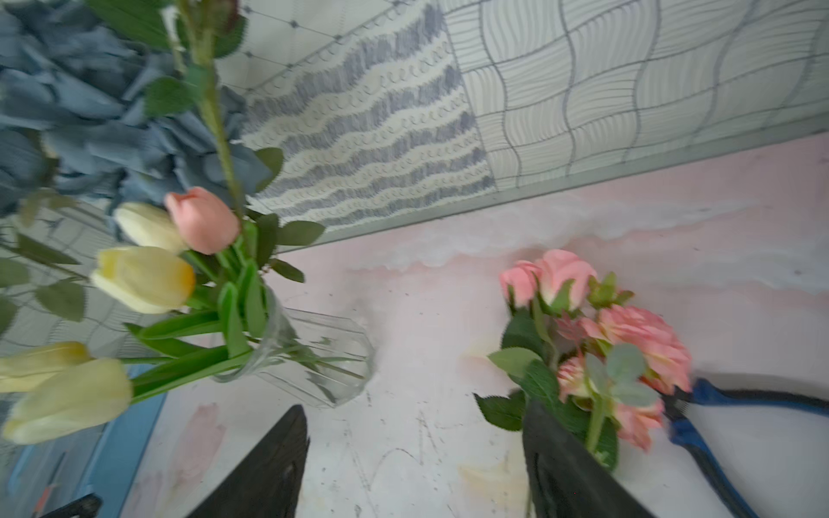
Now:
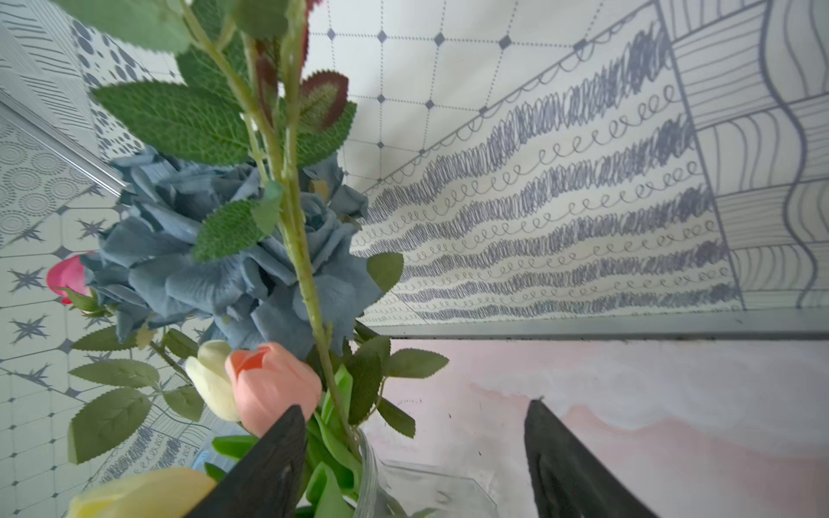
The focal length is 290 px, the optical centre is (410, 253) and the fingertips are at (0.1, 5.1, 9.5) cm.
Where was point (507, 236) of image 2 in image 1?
[364, 146]
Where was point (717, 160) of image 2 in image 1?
[473, 94]
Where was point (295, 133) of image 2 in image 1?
[210, 32]
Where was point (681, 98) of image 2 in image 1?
[451, 51]
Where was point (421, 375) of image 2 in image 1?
[301, 243]
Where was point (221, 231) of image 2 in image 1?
[160, 95]
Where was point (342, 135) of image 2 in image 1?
[238, 39]
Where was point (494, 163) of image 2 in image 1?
[349, 83]
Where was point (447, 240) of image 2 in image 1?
[317, 151]
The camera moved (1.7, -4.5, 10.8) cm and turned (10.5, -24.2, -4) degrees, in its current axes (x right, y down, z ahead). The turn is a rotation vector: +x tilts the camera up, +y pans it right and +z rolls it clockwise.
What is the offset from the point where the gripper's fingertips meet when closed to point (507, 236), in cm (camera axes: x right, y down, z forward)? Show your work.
Match in image 1: (364, 146)
Lens distortion: small, but non-square pixels can throw off triangulation
Estimated depth ~ 31.1 cm
Right of the camera = (x - centre x) * depth / focal length = (507 - 410) * 31.1 / 290 = 10.4 cm
Down from the camera = (y - centre y) * depth / focal length = (236 - 253) * 31.1 / 290 = -1.8 cm
From the fingertips = (right, down, depth) - fingertips = (10.4, -1.8, 31.1) - (0.1, 5.1, 9.5) = (10.3, -6.9, 21.6) cm
Between the fingers? no
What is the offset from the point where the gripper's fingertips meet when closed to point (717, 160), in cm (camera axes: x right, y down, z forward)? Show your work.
Match in image 1: (473, 94)
Lens distortion: small
With the camera's turn undone = (473, 94) rotated by (-10.5, 24.2, 4) degrees = (623, 143)
Disparity in x = 623 - 717 = -94 px
Pixels from centre = 623 - 410 = 213 px
Depth = (focal length * move right - pixels from centre * move ahead) / disparity = (290 * 1.7 - 213 * 10.8) / (-94) = (493 - 2300.4) / (-94) = -1807.4 / (-94) = 19.2 cm
Right of the camera ~ 20.4 cm
Down from the camera ~ -5.7 cm
From the fingertips = (right, down, depth) - fingertips = (20.4, -5.7, 19.2) - (0.1, 5.1, 9.5) = (20.3, -10.8, 9.7) cm
Between the fingers? no
